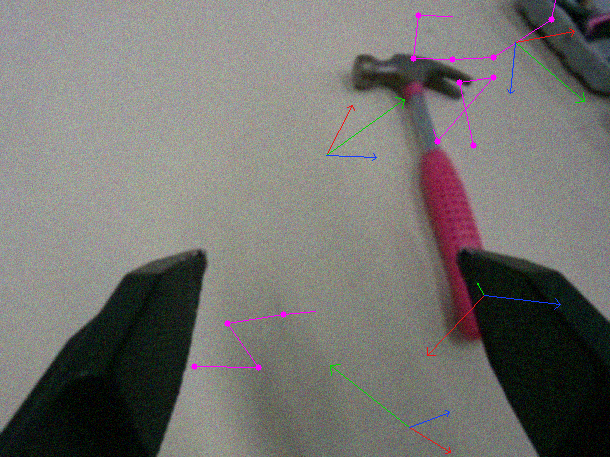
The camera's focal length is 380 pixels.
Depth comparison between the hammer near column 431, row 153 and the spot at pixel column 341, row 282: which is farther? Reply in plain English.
The hammer near column 431, row 153 is farther.

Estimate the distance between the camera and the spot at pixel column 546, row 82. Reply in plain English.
24.7 cm or so.

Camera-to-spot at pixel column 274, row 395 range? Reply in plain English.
Around 14.6 cm.

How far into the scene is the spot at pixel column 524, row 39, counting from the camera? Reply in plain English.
26.6 cm.

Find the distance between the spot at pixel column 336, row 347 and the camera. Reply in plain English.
It's roughly 15.7 cm from the lens.

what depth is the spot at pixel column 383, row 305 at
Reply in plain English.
Roughly 16.8 cm.

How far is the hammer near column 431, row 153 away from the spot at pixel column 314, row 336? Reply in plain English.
About 11.4 cm apart.

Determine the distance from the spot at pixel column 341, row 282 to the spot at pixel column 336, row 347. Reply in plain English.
Straight line: 2.9 cm.

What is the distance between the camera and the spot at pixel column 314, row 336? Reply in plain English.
Around 15.9 cm.

